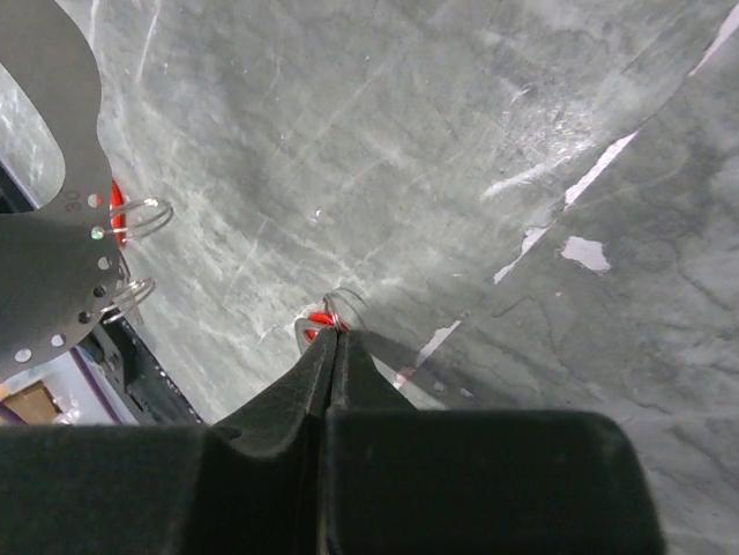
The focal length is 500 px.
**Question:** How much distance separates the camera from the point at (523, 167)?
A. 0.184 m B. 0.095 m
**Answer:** B.

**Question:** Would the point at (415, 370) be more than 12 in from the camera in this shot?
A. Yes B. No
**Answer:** B.

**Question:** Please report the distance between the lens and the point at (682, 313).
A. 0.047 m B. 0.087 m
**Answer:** B.

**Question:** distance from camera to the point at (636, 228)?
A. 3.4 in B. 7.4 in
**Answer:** A.

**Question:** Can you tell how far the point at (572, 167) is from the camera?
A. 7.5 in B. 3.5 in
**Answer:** B.

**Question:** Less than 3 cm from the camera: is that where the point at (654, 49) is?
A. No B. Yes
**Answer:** A.

